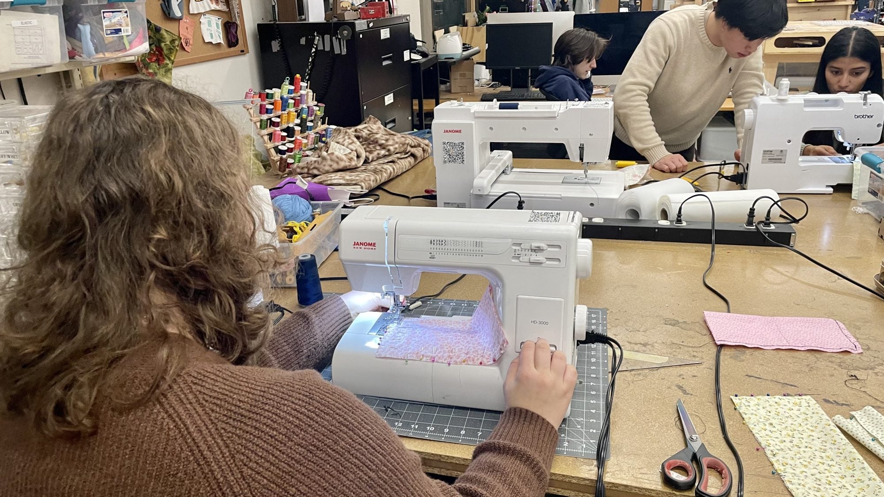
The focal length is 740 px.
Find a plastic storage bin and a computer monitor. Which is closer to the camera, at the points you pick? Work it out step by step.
Plastic storage bin: at (311, 242), depth ≈ 158.2 cm
Computer monitor: at (617, 40), depth ≈ 331.8 cm
Compare the depths: 158.2 < 331.8
Closer: plastic storage bin
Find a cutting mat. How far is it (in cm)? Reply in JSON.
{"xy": [484, 421], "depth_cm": 111.9}
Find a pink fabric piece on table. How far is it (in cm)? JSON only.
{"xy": [780, 331], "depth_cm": 127.0}
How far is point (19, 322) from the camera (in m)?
0.847
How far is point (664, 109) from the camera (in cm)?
237.3
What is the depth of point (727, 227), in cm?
160.2
